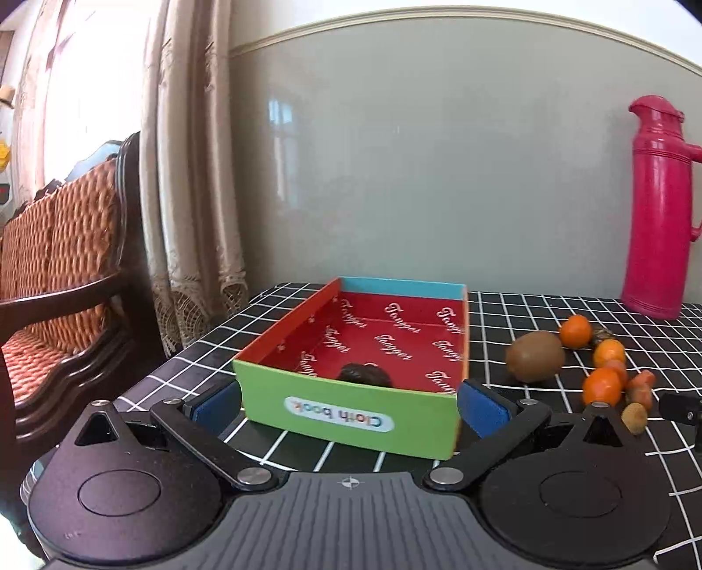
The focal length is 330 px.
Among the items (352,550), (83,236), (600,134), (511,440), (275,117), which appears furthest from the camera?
(83,236)

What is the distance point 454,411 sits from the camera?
0.614ft

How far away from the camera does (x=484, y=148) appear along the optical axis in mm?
506

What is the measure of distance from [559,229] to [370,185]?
365 millimetres

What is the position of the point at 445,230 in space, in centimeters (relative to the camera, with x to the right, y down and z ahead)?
(17.3, -13.0, 57.4)

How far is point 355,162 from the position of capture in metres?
0.585

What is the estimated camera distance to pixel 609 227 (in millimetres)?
465

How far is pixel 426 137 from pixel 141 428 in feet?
1.958

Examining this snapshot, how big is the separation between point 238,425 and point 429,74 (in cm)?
62.1

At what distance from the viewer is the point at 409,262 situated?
61.4 cm

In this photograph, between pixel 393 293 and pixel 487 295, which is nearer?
pixel 393 293

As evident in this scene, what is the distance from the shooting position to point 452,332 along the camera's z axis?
1.314 ft

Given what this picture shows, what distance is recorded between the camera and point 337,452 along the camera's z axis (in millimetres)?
222

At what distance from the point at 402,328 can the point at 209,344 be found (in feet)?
0.825

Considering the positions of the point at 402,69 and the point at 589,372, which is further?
the point at 402,69

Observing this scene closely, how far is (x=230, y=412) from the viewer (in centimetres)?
11.6

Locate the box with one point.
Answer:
(346, 416)

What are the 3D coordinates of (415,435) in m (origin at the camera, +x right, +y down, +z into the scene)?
(0.043, 0.089, 0.204)
